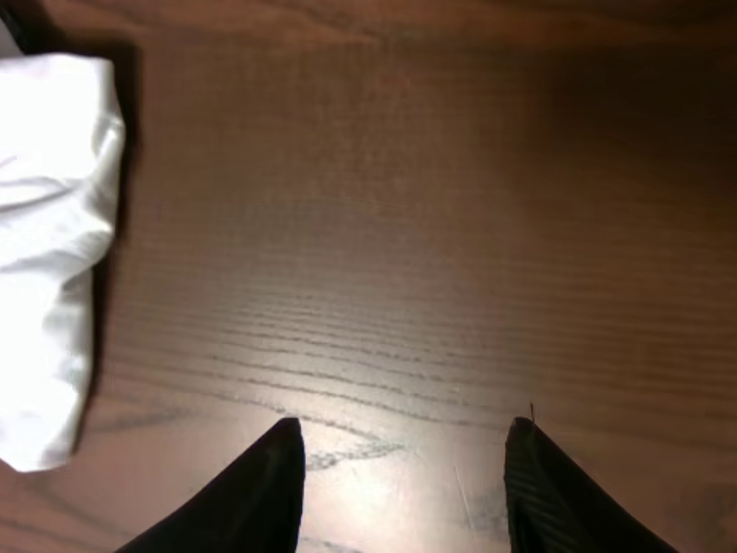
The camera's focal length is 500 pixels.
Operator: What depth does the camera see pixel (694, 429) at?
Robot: 21.1 centimeters
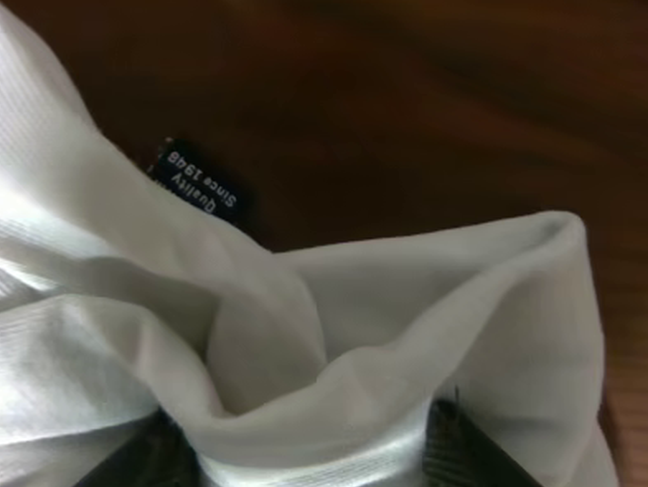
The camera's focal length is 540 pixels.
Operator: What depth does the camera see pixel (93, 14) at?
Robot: 7.7 centimeters
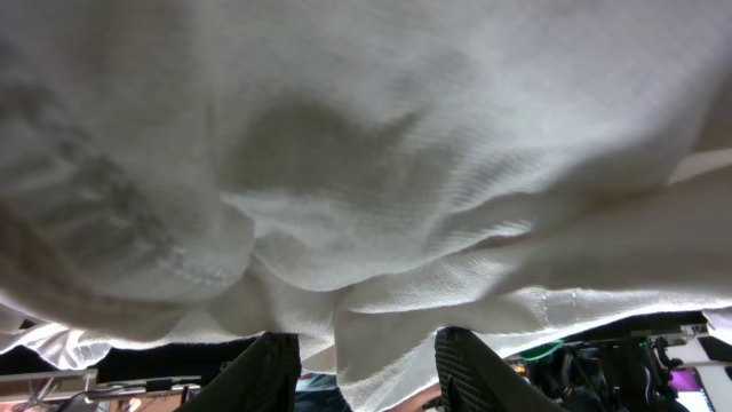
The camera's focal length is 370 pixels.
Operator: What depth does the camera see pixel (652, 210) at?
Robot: 8.6 centimeters
